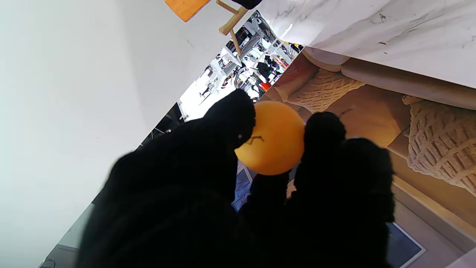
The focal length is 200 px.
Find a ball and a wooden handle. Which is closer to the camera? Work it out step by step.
Ball: at (270, 153), depth: about 11.0 cm
Wooden handle: at (227, 27), depth: about 50.3 cm
Depths: 11.0 < 50.3
Closer: ball
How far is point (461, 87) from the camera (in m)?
0.406
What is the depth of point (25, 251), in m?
1.128
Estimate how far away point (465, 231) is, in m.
0.309
